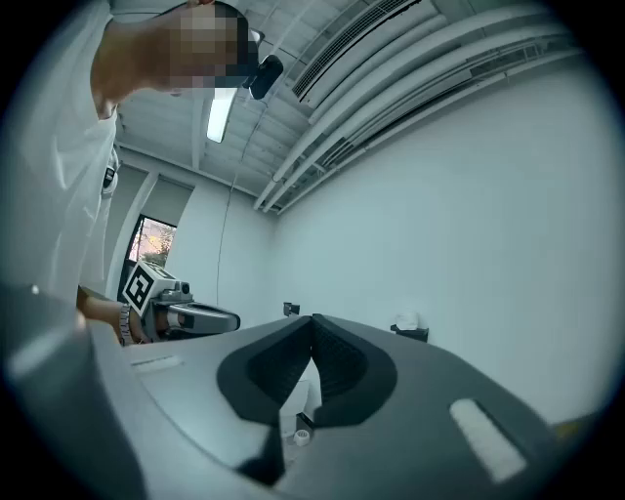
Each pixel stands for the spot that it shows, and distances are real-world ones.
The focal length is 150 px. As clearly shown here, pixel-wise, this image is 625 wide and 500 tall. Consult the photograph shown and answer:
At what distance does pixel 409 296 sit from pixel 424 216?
470 mm

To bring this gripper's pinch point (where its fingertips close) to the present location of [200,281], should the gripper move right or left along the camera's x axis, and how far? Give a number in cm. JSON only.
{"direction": "left", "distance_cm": 164.7}

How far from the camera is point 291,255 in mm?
1939

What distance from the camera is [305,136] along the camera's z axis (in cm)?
121.5

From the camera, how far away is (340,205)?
140.8cm

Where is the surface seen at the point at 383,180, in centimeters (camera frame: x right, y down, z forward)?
(56.0, -53.4, 105.3)

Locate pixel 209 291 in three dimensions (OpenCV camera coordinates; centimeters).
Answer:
(-154.5, 66.5, 189.1)

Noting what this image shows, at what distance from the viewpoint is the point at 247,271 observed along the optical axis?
229.0 cm

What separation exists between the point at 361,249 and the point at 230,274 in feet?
6.63

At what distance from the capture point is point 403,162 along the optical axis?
0.92 meters

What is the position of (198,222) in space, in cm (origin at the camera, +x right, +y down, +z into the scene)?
(-179.8, -39.2, 196.7)

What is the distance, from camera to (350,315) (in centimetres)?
97.0

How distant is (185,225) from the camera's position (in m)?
1.83

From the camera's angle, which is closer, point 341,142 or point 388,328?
point 388,328

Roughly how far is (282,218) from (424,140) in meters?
2.31

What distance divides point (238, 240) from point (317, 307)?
1.79 m

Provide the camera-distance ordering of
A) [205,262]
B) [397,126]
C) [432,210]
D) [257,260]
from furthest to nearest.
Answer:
[257,260] → [205,262] → [397,126] → [432,210]

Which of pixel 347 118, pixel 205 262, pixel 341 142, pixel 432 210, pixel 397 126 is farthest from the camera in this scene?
pixel 205 262

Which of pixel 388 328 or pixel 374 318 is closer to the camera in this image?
pixel 388 328

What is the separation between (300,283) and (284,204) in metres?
1.66

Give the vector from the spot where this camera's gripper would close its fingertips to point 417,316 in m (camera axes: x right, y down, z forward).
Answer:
(0.509, 0.283, 0.477)

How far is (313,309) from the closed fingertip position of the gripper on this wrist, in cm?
129.9

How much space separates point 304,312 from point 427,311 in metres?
1.08

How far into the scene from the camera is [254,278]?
232.6 centimetres

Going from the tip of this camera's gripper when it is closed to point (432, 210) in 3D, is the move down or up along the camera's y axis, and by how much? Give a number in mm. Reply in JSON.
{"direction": "up", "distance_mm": 265}

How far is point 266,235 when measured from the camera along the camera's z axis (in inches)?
103.04
